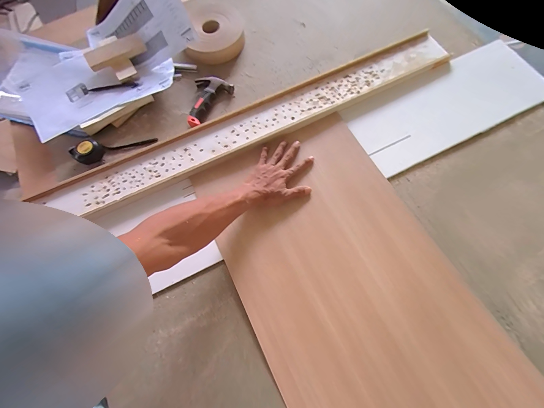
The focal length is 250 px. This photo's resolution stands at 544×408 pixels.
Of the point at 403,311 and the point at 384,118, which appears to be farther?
the point at 384,118

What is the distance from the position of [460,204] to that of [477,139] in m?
0.194

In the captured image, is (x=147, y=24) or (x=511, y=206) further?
(x=147, y=24)

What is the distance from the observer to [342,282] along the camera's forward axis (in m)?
0.515

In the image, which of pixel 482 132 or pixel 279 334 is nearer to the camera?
pixel 279 334

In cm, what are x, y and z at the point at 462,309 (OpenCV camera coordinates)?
(35.0, 19.4, 45.5)

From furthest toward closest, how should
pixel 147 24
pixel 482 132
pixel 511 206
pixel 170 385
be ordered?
pixel 147 24, pixel 482 132, pixel 511 206, pixel 170 385

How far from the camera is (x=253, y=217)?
21.26 inches

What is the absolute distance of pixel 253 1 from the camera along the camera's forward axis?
80.5 centimetres

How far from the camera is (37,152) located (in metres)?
0.680

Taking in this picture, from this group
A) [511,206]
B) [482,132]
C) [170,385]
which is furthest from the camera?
[482,132]

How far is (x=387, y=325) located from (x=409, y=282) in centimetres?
9.7

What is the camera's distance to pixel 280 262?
53.7 cm

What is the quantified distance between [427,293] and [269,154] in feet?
1.475

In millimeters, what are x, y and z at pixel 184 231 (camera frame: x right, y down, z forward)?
(-128, 40, 362)

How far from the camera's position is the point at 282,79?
0.710m

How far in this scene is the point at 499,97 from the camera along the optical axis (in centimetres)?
64.4

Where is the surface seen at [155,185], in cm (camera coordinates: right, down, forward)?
(-27.3, -4.3, 58.2)

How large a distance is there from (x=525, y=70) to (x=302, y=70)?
599mm

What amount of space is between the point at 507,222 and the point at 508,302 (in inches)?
6.83

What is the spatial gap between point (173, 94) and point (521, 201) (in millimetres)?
918

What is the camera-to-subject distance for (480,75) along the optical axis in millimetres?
662

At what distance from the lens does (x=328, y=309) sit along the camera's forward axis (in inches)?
19.76
